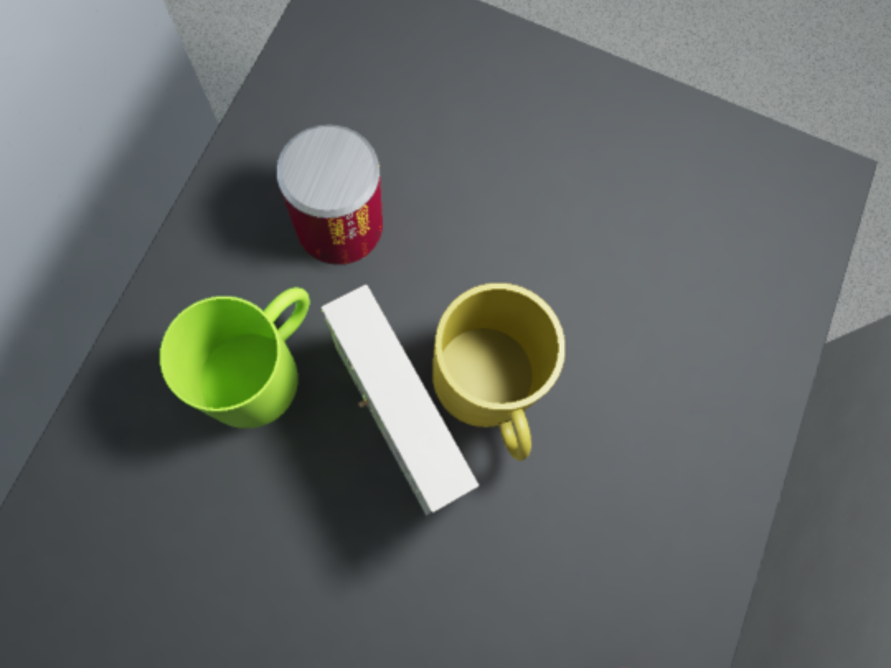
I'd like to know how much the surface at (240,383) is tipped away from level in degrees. approximately 0 deg
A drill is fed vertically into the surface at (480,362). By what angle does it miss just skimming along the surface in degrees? approximately 90 deg
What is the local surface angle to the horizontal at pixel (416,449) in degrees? approximately 0 deg
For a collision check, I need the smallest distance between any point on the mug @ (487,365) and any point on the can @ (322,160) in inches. approximately 4in
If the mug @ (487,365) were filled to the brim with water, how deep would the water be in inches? approximately 4in
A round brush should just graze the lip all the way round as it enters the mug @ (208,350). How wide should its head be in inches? approximately 3in
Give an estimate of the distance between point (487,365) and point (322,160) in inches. approximately 8in
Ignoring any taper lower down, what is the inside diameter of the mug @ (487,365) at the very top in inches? approximately 3in
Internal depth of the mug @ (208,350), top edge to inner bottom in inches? approximately 4in
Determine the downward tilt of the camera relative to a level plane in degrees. approximately 75 deg
